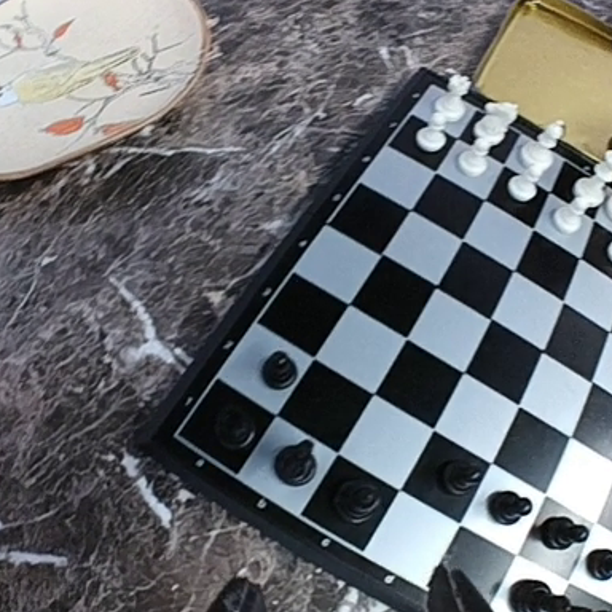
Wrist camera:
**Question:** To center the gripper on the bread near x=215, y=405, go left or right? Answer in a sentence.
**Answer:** I can't find the bread in this picture.

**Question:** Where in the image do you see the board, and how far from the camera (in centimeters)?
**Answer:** x=477, y=354, 26 centimetres

